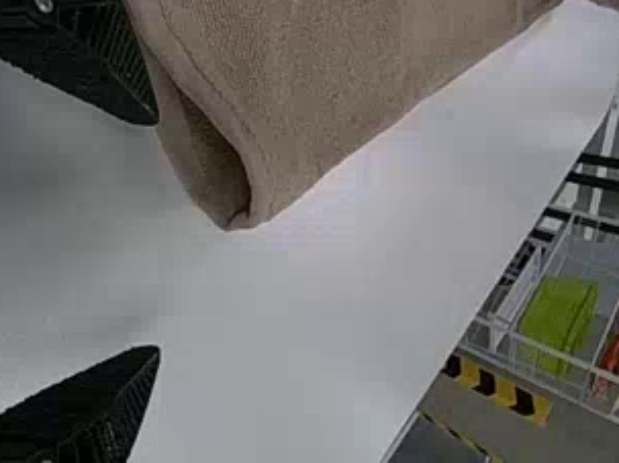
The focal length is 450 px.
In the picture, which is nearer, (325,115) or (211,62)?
(211,62)

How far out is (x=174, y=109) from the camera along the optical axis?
207 millimetres

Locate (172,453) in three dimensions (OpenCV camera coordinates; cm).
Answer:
(-8.8, 14.4, 29.1)

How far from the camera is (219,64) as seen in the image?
0.691ft

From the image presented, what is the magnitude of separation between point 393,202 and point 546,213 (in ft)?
6.304

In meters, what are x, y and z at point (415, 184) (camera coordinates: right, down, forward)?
(0.102, -0.045, 0.421)

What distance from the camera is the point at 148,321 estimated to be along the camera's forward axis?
0.250 meters

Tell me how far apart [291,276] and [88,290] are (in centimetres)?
14.1

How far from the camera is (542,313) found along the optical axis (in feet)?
5.185

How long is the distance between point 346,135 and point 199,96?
118mm

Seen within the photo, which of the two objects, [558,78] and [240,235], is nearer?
[240,235]

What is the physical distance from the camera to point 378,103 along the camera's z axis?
12.23 inches

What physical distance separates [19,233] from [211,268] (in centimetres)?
10.4

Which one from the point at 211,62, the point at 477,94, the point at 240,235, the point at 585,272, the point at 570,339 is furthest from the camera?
the point at 585,272

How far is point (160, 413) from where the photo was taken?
0.274 metres

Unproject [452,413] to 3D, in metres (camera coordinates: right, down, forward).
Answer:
(0.851, 1.081, 2.578)

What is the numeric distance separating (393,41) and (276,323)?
0.217m

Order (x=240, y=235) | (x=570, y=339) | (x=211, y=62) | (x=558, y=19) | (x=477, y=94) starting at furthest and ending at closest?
(x=570, y=339)
(x=558, y=19)
(x=477, y=94)
(x=240, y=235)
(x=211, y=62)

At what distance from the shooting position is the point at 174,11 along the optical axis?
0.620 ft

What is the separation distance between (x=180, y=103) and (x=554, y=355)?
158.1cm

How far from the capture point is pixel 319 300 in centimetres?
36.1

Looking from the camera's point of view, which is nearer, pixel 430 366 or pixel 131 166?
pixel 131 166

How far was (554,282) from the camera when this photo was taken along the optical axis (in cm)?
166.9
